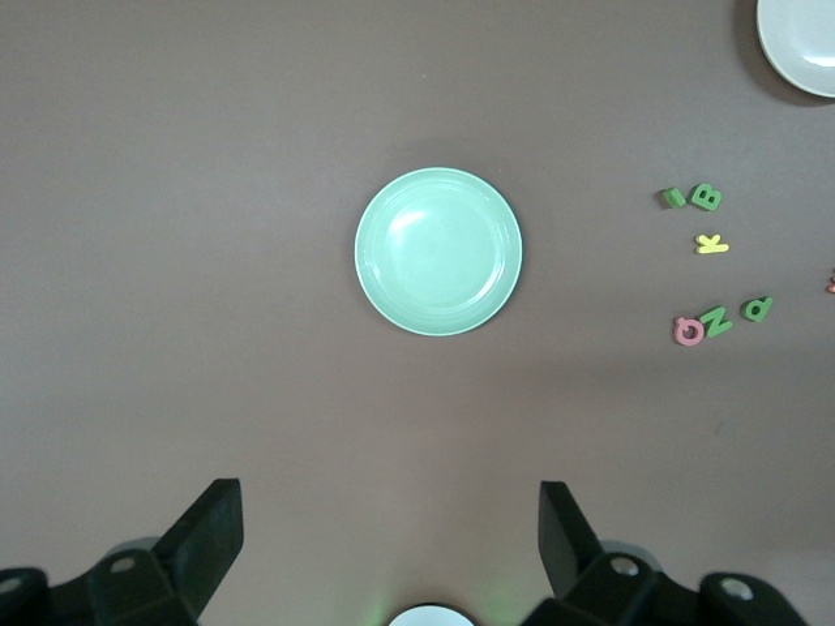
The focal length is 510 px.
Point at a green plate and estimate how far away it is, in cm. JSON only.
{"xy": [439, 240], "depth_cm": 62.1}
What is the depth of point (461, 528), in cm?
68.8
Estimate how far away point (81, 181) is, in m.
0.644
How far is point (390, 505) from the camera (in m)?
0.689
